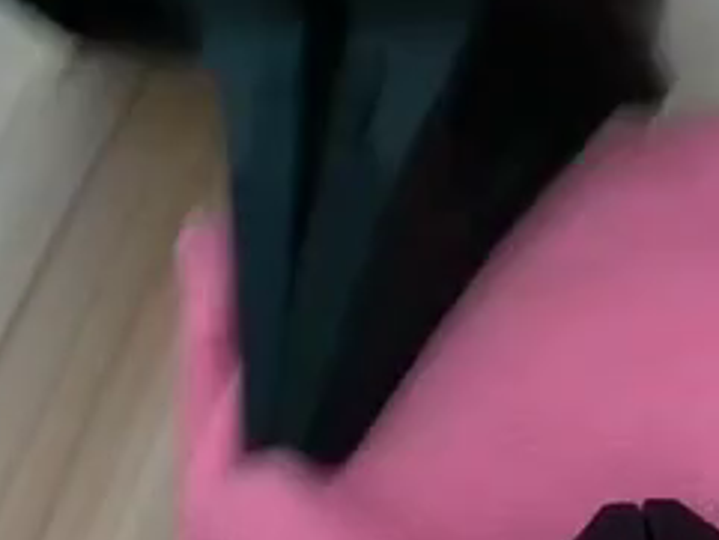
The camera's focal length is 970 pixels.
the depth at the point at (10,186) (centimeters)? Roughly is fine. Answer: 19 centimeters.
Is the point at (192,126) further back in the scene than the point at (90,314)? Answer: Yes
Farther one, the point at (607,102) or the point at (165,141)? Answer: Looks like the point at (165,141).
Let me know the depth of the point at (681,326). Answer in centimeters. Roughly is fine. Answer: Maybe 12 centimeters.
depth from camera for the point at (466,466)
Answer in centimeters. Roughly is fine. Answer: 12 centimeters from the camera.
